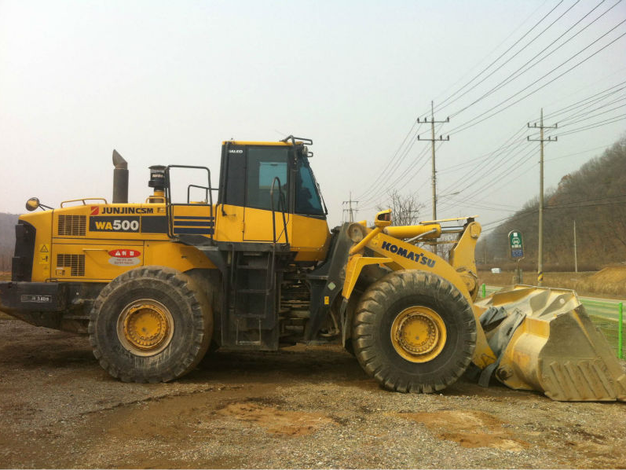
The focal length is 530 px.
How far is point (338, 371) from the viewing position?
801 cm

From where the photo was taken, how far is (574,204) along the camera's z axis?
226 feet

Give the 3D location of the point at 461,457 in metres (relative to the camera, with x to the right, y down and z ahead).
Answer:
(1.23, 1.85, 4.42)

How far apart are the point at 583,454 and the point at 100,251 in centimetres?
646

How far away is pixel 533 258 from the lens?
74087mm

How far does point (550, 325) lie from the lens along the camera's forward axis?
255 inches

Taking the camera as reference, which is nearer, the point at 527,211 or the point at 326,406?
the point at 326,406

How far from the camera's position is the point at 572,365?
6.38 metres

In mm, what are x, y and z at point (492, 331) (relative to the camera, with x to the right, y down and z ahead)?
(2657, 1422, 7854)

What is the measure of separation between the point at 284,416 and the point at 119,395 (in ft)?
6.82

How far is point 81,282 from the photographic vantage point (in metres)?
7.67

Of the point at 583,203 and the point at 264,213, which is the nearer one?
the point at 264,213

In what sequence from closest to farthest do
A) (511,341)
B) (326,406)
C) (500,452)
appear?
(500,452), (326,406), (511,341)

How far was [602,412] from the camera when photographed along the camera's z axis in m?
5.92

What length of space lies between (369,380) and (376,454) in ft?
9.60

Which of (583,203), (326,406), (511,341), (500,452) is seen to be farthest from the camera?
(583,203)

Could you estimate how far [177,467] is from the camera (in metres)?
4.20

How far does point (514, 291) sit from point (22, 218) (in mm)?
7574

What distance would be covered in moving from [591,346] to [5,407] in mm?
6653

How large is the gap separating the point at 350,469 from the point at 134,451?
1.85m

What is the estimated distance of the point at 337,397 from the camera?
6328mm

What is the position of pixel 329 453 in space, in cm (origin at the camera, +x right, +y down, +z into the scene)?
(14, 184, 446)

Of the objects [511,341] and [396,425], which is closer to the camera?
[396,425]
